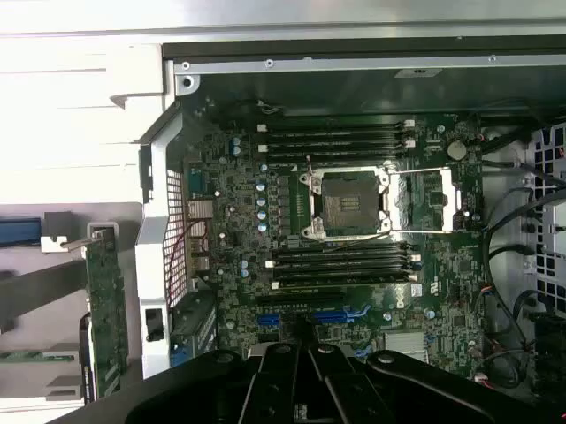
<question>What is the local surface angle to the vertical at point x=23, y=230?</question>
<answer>~1°.</answer>
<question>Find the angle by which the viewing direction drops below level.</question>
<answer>~89°.</answer>
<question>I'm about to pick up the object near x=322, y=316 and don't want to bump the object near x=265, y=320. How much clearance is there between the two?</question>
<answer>~3.7 cm.</answer>
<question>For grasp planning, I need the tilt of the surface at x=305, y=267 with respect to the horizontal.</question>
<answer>~3°.</answer>
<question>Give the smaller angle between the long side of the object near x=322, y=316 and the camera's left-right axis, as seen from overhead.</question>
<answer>~0°.</answer>
